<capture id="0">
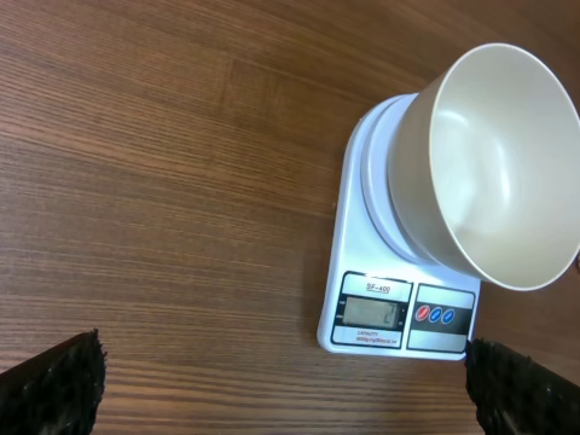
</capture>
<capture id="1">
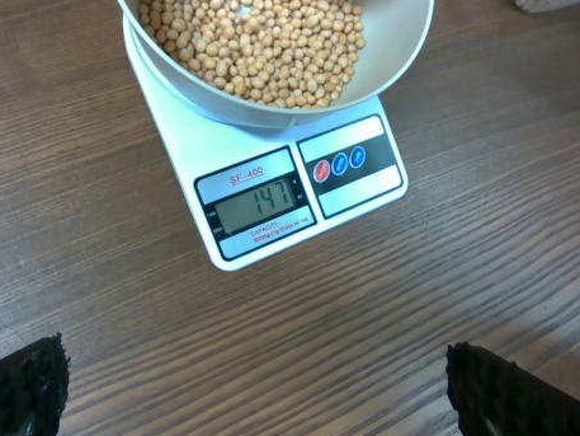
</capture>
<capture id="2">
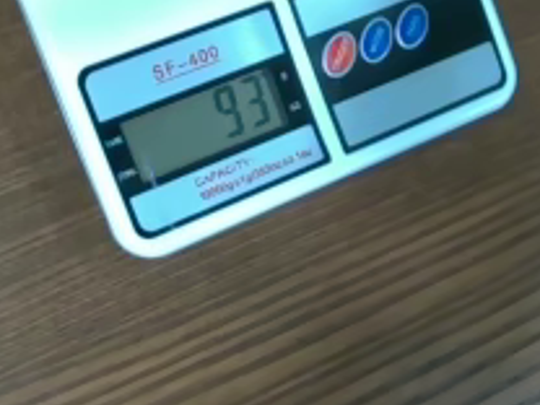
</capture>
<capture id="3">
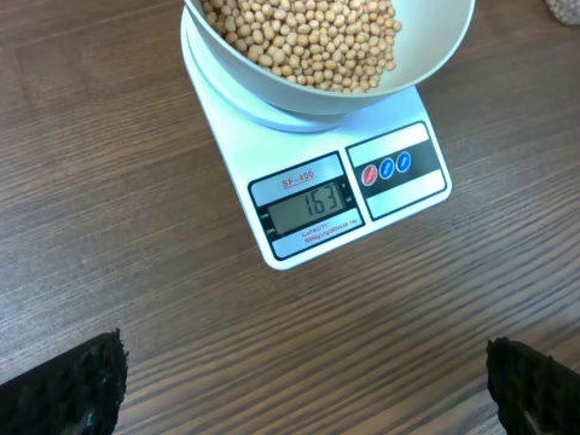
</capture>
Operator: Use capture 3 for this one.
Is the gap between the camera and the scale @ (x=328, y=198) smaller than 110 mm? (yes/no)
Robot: No.
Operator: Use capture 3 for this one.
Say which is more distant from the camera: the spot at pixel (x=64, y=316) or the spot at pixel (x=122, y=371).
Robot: The spot at pixel (x=64, y=316).
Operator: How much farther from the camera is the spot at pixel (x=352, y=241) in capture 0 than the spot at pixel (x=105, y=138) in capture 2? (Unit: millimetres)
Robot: 42 mm.
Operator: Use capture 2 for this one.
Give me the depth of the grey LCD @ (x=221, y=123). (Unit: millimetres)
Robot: About 263 mm.
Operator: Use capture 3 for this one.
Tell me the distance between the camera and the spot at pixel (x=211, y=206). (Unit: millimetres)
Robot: About 271 mm.
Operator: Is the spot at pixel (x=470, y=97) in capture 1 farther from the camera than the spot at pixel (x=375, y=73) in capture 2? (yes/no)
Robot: Yes.
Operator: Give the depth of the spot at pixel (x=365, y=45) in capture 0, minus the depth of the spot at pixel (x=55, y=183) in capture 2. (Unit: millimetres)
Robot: 80 mm.
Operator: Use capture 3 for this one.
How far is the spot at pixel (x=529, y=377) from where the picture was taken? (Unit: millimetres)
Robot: About 79 mm.
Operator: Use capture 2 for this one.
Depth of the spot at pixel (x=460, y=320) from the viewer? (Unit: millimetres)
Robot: About 299 mm.
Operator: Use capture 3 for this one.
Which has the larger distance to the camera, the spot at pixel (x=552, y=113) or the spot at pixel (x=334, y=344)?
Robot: The spot at pixel (x=552, y=113).
